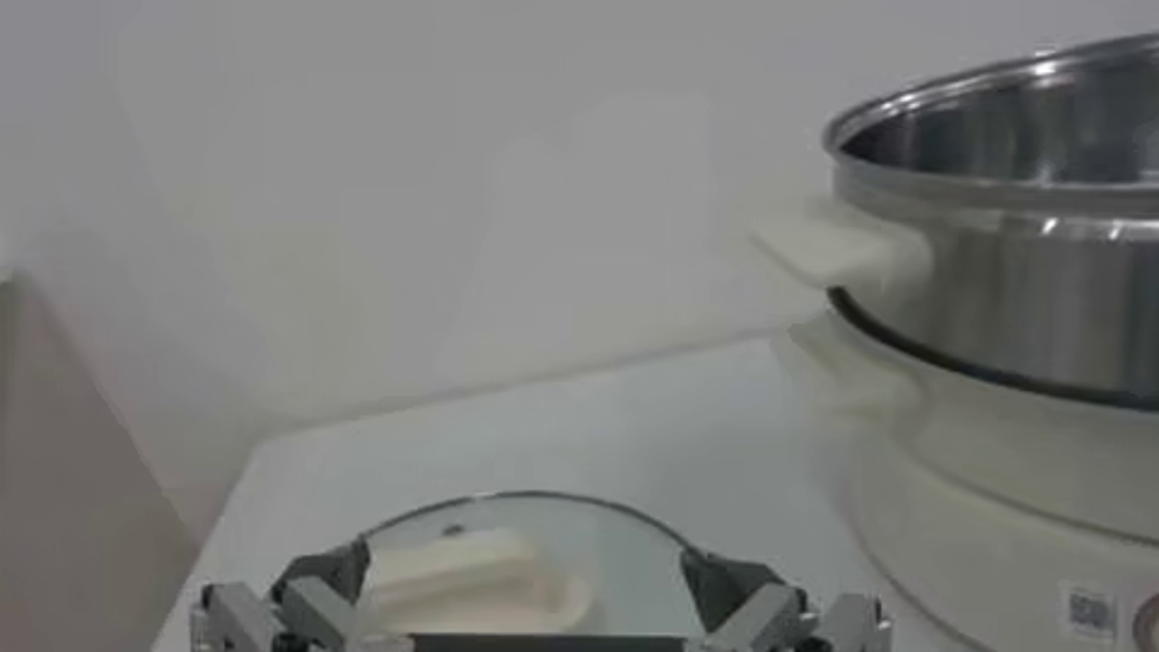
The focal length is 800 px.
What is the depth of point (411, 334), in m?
0.691
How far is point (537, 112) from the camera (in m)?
0.621
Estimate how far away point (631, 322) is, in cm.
68.3
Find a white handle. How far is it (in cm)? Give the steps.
Location: (829, 242)
Opposite edges: (756, 243), (925, 243)
Size in pixels = 925 - 756 = 169 px
Physical size ≈ 6.8 cm
Distance from the camera = focal length × physical size / size in pixels = 800 × 6.8 / 169 = 32.2 cm
